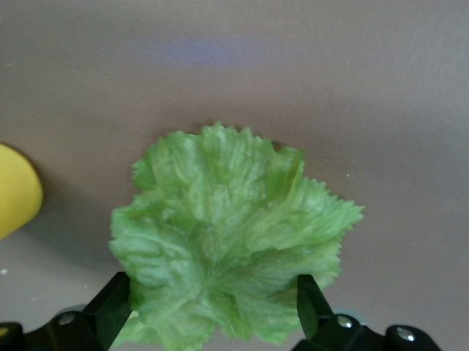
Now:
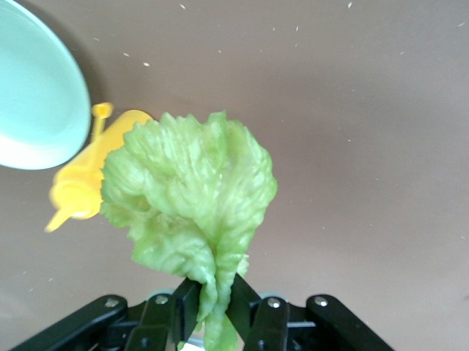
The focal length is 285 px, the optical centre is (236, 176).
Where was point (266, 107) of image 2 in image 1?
[307, 142]
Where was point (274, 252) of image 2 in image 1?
out of view
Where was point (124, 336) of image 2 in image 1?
on the gripper
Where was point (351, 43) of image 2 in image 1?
out of view
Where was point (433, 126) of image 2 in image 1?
out of view
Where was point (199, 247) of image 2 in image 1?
moved
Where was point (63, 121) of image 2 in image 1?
out of view
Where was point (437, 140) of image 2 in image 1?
out of view
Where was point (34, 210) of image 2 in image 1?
out of view
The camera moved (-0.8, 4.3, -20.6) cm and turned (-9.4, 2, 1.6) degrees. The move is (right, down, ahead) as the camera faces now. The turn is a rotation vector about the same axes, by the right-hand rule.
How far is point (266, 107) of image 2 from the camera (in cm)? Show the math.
Same point in image 1: (307, 142)
Lens distortion: small
With the camera's turn undone = (307, 142) rotated by (9.4, -2, -1.6) degrees = (297, 92)
Parallax in x = 297 - 266 = 31 px
Pixels from centre = 297 - 236 = 61 px
Depth = (focal length * move right - pixels from centre * move ahead) / parallax = (285 * (-0.8) - 61 * (-20.6)) / 31 = (-228 - (-1256.6)) / 31 = 1028.6 / 31 = 33.2 cm
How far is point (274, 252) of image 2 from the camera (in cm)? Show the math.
Same point in image 1: out of view, so can't triangulate
Estimated depth ~ 45.8 cm
